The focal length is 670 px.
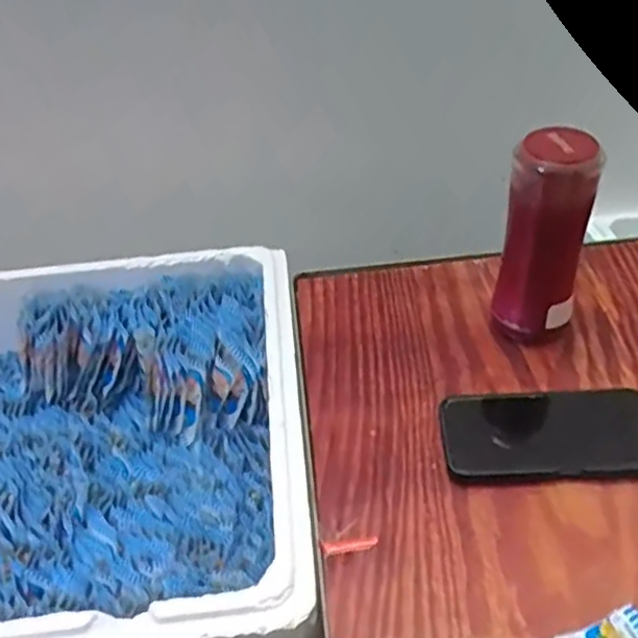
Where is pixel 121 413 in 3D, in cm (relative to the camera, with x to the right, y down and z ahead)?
(-21.4, 10.2, 72.3)

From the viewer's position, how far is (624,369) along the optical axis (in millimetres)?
587

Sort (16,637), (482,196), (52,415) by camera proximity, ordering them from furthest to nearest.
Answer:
(482,196)
(52,415)
(16,637)

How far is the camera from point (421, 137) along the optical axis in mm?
872

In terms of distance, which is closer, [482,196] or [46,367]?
[46,367]

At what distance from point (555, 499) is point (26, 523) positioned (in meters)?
0.48

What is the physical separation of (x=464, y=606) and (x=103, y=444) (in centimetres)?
41.1

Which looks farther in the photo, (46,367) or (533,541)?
(46,367)

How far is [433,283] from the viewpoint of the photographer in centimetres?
69.9

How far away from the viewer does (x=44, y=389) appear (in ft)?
2.40

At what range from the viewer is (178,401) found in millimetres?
671

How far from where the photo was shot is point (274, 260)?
719 mm

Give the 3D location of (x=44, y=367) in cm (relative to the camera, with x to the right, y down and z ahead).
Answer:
(-29.3, 5.2, 71.3)

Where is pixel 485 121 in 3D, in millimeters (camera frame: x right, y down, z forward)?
(224, -266, 899)

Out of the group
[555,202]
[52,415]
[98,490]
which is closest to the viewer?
[555,202]

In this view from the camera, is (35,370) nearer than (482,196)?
Yes

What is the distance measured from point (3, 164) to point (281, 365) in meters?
0.28

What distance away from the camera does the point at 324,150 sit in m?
0.79

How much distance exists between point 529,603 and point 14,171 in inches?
19.23

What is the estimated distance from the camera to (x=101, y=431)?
711 mm

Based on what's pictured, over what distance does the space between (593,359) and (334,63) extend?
0.40 meters

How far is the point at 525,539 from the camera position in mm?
474

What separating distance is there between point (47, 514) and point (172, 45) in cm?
45.0
